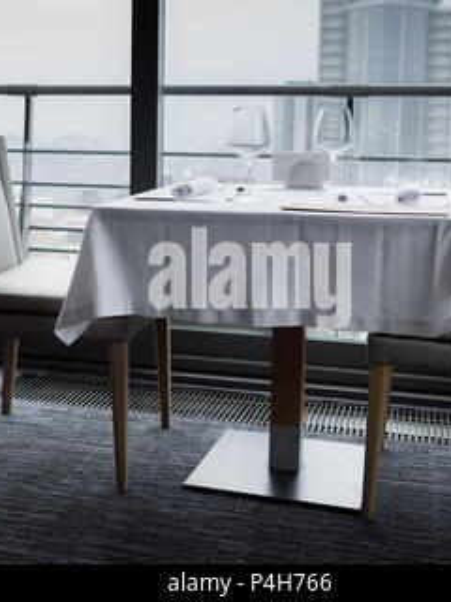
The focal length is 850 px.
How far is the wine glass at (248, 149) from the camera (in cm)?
229.7
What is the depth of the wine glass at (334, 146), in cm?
234.4
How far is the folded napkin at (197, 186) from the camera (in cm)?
220.7
